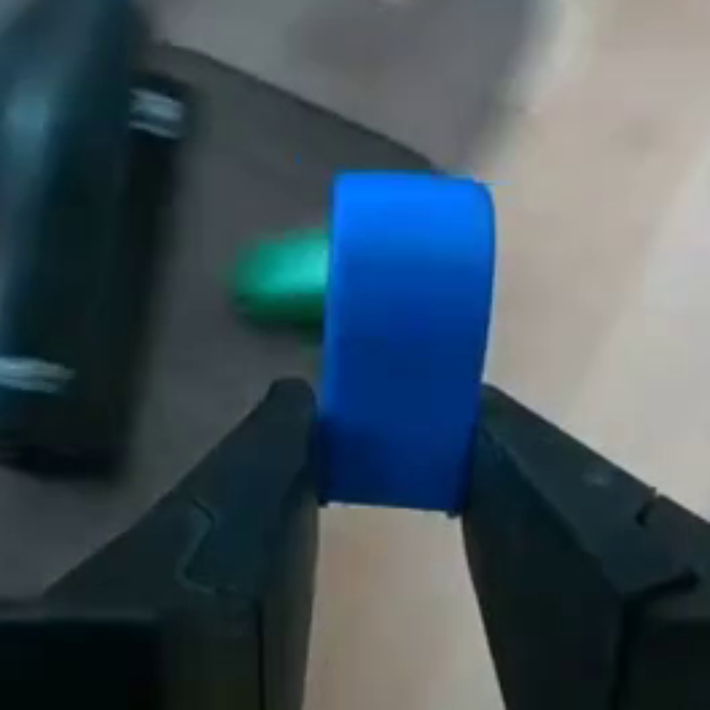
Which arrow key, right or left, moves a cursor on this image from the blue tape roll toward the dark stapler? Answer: left
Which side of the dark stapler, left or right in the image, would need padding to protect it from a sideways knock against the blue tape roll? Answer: right
